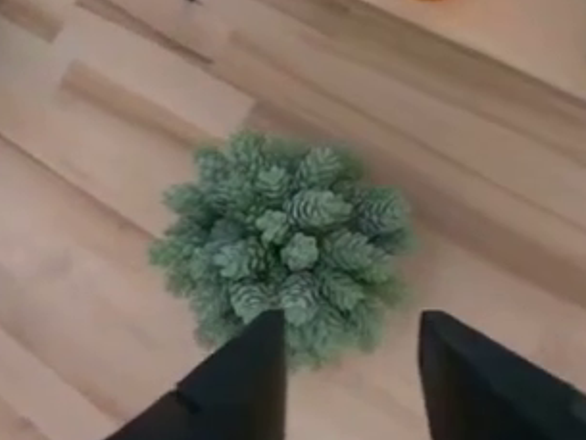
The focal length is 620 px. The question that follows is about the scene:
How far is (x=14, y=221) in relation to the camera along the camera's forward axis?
0.55m

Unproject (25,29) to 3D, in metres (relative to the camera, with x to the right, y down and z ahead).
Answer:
(-0.245, -0.174, 0.577)

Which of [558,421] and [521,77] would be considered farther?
[521,77]

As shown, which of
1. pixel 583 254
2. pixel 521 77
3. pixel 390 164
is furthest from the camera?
pixel 390 164

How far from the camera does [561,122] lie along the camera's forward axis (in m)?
0.43

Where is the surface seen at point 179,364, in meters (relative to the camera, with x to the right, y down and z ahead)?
(-0.087, 0.111, 0.481)

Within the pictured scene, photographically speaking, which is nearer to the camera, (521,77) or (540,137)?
(521,77)

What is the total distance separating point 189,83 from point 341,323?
26.8 centimetres

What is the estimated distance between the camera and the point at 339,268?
343 millimetres

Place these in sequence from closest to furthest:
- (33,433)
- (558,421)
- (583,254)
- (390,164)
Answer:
(558,421) < (583,254) < (390,164) < (33,433)

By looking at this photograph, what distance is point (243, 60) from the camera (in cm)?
50.7

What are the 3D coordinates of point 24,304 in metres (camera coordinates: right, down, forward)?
(-0.228, 0.072, 0.531)

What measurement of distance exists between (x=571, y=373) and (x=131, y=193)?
35.5 centimetres

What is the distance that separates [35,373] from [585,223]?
438 mm

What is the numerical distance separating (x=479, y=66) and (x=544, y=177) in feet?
0.31

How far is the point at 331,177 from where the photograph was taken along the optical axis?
346 mm

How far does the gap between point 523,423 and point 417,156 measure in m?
0.40

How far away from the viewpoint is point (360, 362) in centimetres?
44.1

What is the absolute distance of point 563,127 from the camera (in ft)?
1.40

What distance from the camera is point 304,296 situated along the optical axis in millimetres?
325

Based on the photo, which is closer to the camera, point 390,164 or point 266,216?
point 266,216

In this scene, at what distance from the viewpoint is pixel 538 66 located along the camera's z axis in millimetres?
293

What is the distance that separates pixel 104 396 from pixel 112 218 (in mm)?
143
